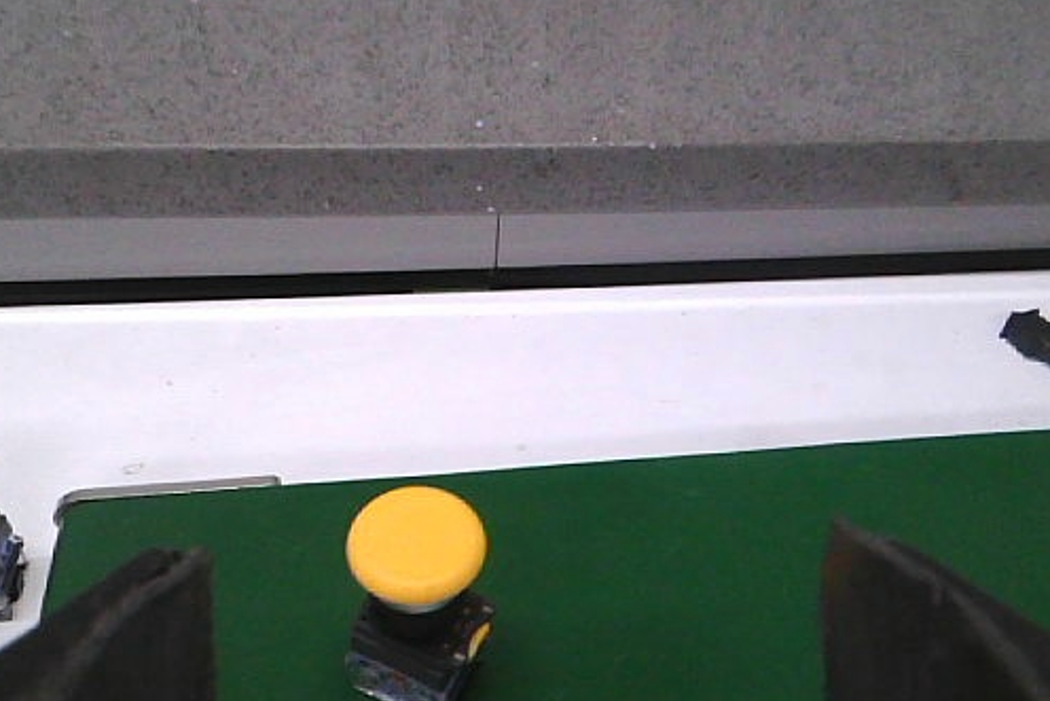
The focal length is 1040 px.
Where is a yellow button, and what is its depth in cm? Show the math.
Location: (415, 538)
Edge pixels: (370, 592), (463, 500)
Span in the image = √((463 − 370)² + (592 − 500)²) = 131 px
True span ≈ 3.5 cm
Distance from the camera = focal length × true span / span in the image = 1040 × 3.5 / 131 = 27.8 cm
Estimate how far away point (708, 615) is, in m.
0.356
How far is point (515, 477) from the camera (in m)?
0.394
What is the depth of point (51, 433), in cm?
48.8
